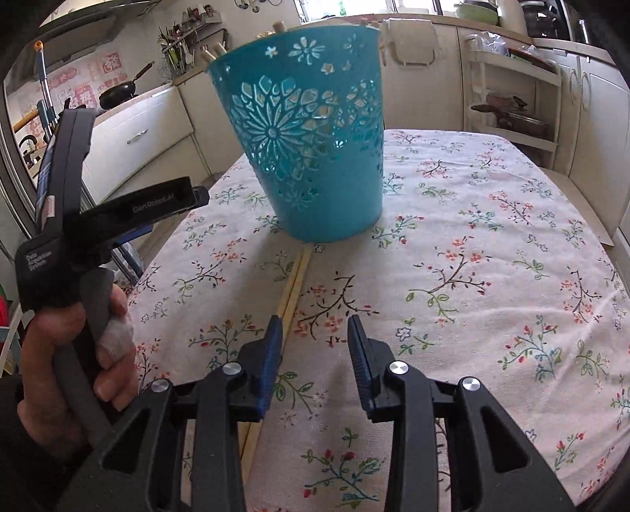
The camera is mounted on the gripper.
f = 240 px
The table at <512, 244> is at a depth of 149 millimeters.
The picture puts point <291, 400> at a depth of 114 millimeters.
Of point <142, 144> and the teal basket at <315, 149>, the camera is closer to the teal basket at <315, 149>.
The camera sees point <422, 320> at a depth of 131 millimeters.
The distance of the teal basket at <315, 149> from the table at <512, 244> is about 170 millimeters.
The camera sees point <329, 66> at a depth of 98 millimeters.
